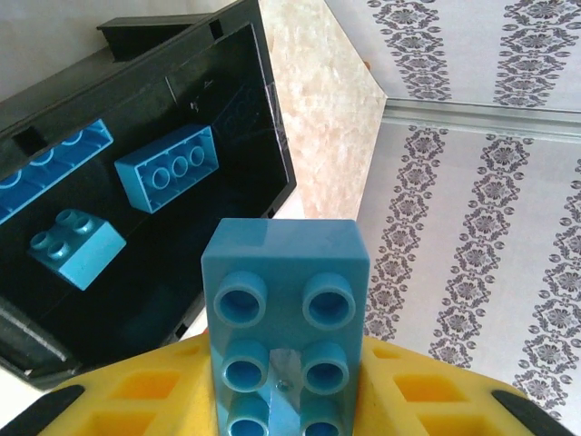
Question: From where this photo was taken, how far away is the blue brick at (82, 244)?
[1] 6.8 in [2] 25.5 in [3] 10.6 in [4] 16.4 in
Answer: [1]

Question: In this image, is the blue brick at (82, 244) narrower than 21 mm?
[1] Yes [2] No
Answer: [2]

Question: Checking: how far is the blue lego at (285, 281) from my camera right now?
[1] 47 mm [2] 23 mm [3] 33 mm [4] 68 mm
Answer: [4]

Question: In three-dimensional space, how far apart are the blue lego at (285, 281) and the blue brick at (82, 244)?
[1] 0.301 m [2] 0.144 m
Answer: [2]

